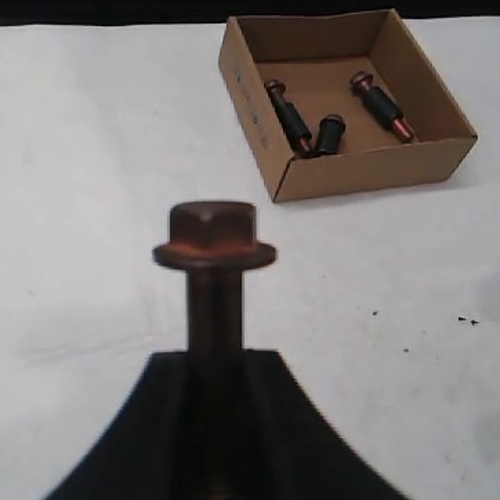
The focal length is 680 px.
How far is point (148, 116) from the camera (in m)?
0.520
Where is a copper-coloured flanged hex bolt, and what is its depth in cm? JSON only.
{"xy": [377, 101], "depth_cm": 55.1}
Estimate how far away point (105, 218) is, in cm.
45.8
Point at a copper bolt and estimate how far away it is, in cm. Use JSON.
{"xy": [212, 246], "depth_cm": 10.3}
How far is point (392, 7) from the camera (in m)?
0.686
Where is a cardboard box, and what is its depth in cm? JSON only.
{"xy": [312, 53], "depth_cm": 58.2}
